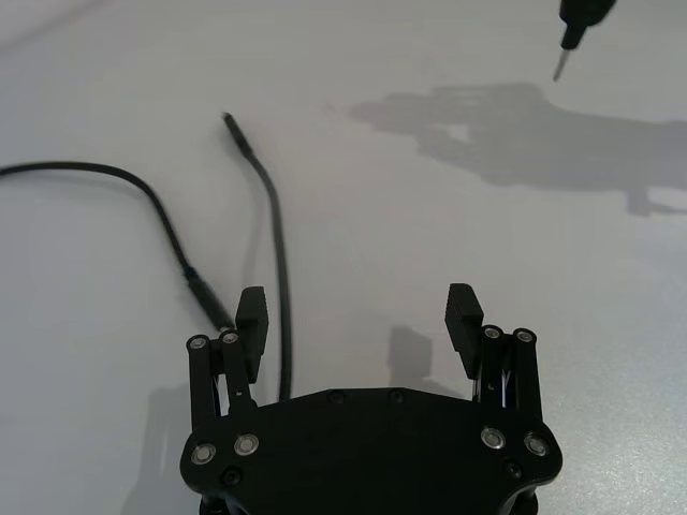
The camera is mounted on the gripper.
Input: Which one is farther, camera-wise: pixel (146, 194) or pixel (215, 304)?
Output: For pixel (146, 194) versus pixel (215, 304), the deeper object is pixel (146, 194).
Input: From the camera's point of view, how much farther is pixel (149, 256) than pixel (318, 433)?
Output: The difference in camera distance, pixel (149, 256) minus pixel (318, 433), is 12.1 centimeters.
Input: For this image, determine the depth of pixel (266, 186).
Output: From the viewpoint of this photo, pixel (266, 186) is 25.2 centimeters away.
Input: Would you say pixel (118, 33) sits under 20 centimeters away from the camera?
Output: no
